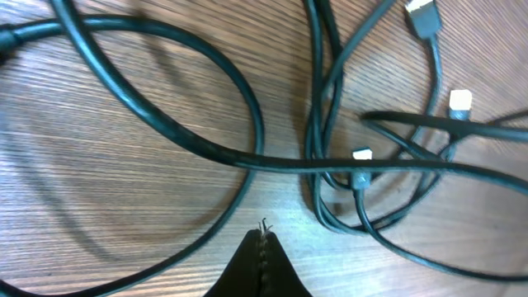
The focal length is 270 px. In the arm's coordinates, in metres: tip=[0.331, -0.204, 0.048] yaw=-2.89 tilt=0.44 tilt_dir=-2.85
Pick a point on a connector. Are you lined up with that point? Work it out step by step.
Connector: at (424, 20)
Going straight down, the gripper lands at: (214, 167)
Gap right in the picture ≈ 0.124 m
Gap up in the picture ≈ 0.074 m
Picture right, in the arm's axes = (cos(yaw), sin(yaw)) = (cos(-2.89), sin(-2.89)) = (-0.969, -0.249)
Picture up, in the arm's axes = (-sin(yaw), cos(yaw)) = (0.249, -0.969)
Move = gap right * picture right + gap up * picture up = 0.124 * (-0.969, -0.249) + 0.074 * (0.249, -0.969) = (-0.102, -0.103) m
New position = tip + move = (0.331, -0.204) + (-0.102, -0.103) = (0.229, -0.307) m
Length of the move = sqrt((-0.102)^2 + (-0.103)^2) = 0.145 m
Lined up (within 0.02 m)? 0.145 >= 0.02, so no
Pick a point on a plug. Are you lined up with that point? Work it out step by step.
Plug: at (360, 186)
Going straight down, the gripper lands at: (214, 167)
Gap right in the picture ≈ 0.092 m
Gap up in the picture ≈ -0.027 m
Picture right, in the arm's axes = (cos(yaw), sin(yaw)) = (cos(-2.89), sin(-2.89)) = (-0.969, -0.249)
Picture up, in the arm's axes = (-sin(yaw), cos(yaw)) = (0.249, -0.969)
Move = gap right * picture right + gap up * picture up = 0.092 * (-0.969, -0.249) + (-0.027) * (0.249, -0.969) = (-0.096, 0.003) m
New position = tip + move = (0.331, -0.204) + (-0.096, 0.003) = (0.235, -0.201) m
Length of the move = sqrt((-0.096)^2 + 0.003^2) = 0.096 m
Lined up (within 0.02 m)? 0.096 >= 0.02, so no
